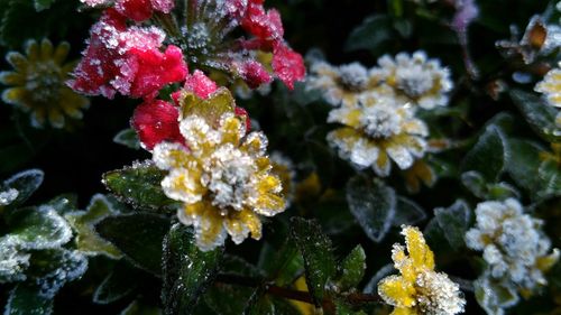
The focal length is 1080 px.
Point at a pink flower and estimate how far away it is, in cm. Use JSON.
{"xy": [127, 61], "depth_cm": 16.7}
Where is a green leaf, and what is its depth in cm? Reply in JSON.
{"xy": [186, 270], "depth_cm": 16.6}
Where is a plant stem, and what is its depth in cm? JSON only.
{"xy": [293, 292], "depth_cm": 18.7}
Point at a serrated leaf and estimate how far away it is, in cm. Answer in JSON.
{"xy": [314, 256], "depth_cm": 17.8}
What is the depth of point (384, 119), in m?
0.205
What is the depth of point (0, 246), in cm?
17.6
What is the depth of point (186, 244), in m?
0.169
